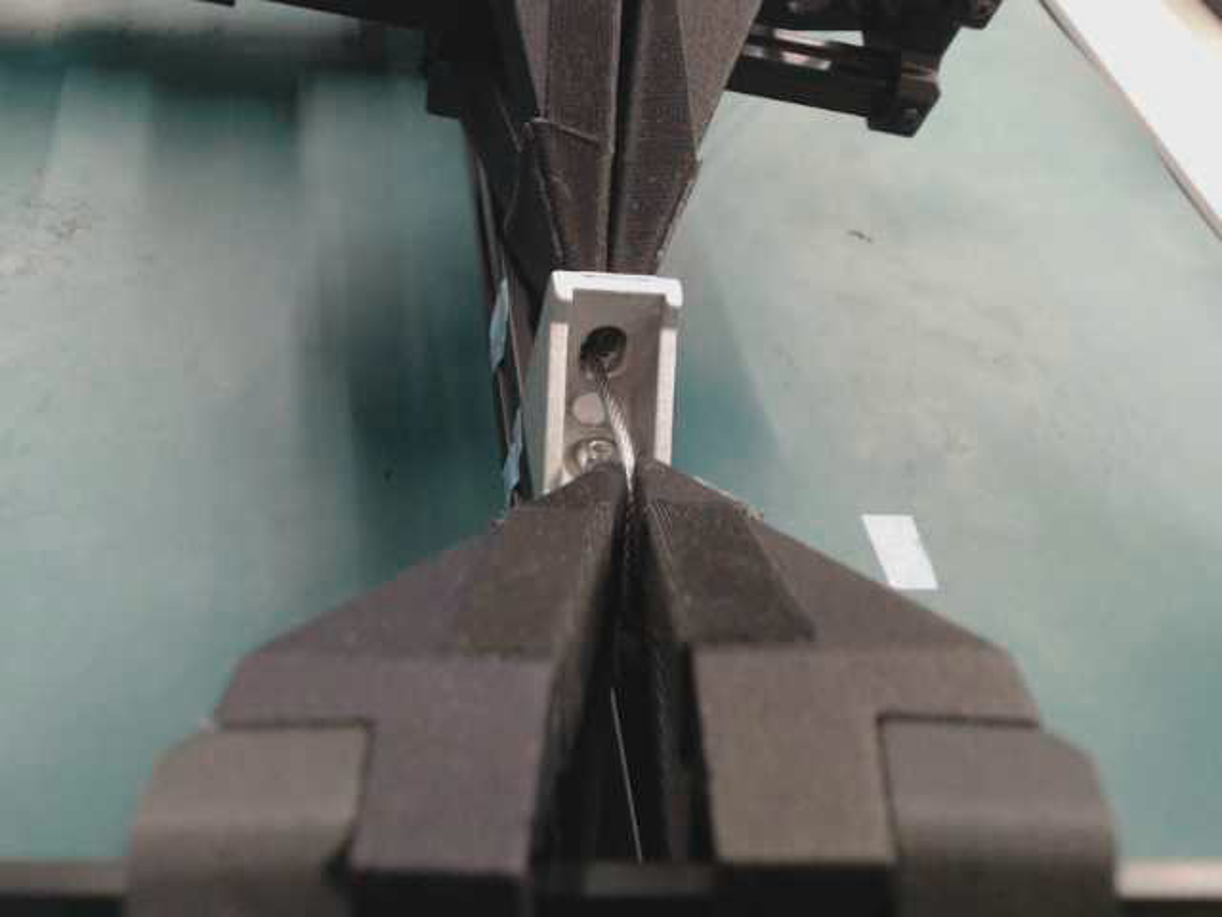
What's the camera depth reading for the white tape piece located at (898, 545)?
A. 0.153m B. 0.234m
B. 0.234m

